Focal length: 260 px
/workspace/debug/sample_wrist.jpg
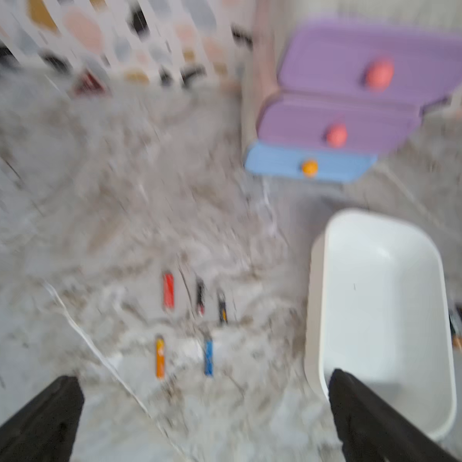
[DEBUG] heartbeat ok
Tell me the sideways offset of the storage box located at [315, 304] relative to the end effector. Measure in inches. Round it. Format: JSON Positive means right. {"right_in": 6}
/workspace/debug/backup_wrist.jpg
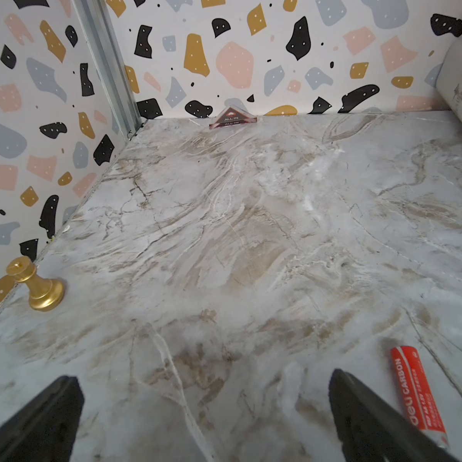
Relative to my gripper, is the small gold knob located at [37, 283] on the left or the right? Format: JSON {"answer": "left"}
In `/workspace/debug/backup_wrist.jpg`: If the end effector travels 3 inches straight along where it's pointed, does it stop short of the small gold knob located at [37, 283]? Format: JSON {"answer": true}
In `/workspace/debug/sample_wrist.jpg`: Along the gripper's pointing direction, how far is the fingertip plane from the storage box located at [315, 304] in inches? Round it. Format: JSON {"answer_in": 8}
